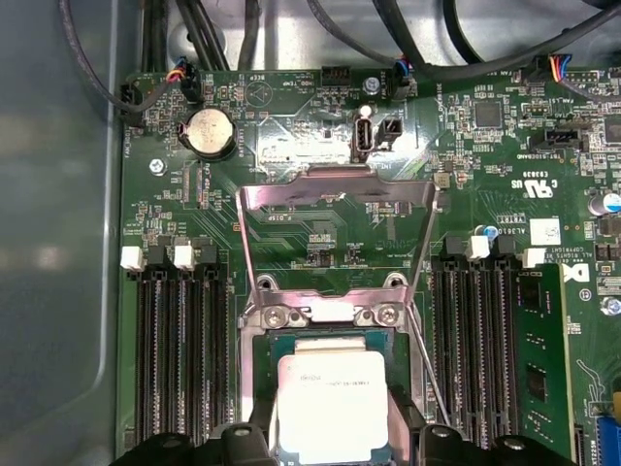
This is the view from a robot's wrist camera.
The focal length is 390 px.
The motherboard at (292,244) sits 165 millimeters from the camera.
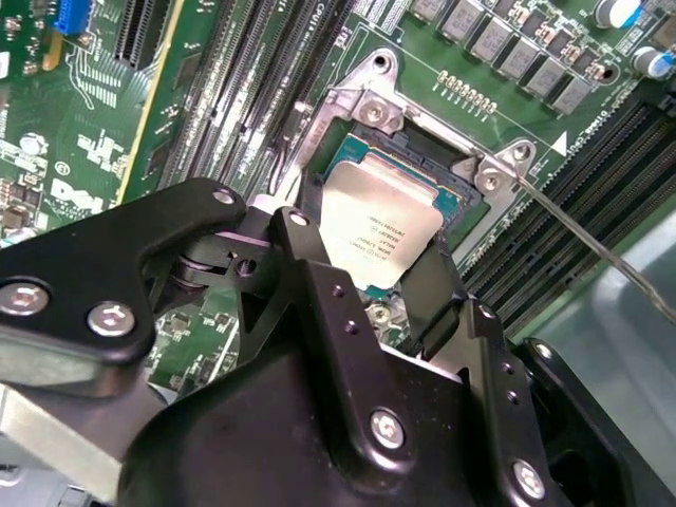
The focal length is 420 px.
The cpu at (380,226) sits 146 millimeters from the camera.
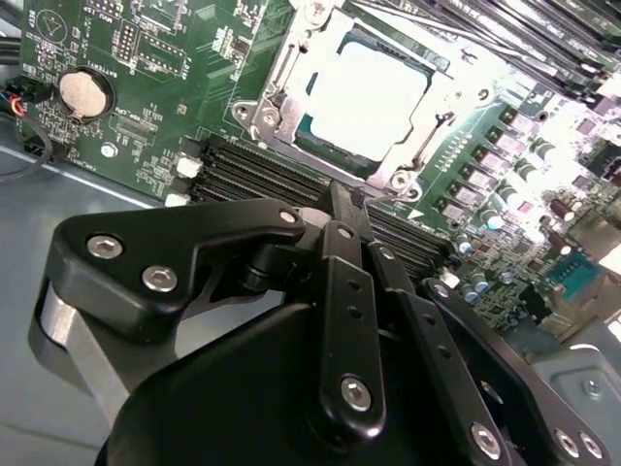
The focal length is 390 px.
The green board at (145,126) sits 182 millimeters from the camera.
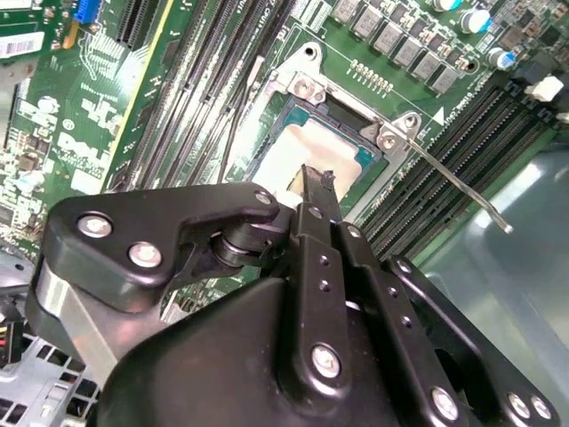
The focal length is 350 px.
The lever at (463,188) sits 122 millimeters from the camera.
